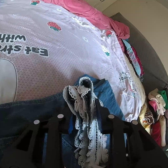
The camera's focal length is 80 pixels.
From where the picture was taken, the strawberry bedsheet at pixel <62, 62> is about 0.171 m away.
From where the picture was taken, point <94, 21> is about 0.578 m away.
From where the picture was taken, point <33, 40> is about 0.133 m away.
